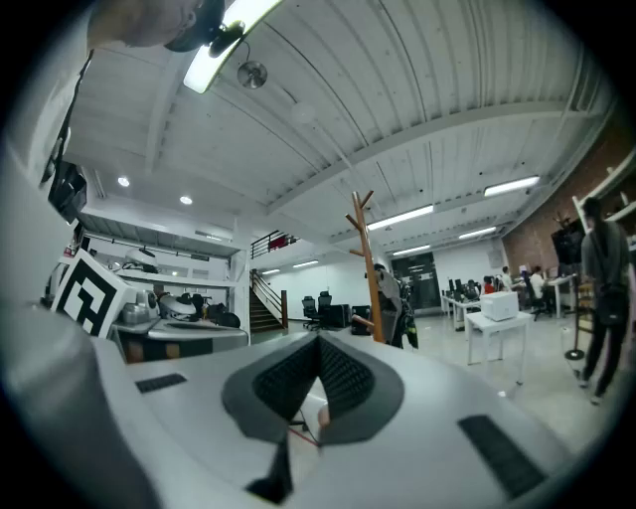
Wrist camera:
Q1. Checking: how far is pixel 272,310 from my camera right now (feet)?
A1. Looks like 16.1 feet.

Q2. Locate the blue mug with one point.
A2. I don't see the blue mug anywhere in the frame.

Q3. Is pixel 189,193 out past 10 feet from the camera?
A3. nope

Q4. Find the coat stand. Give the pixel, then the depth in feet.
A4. 370,267, 1.8 feet

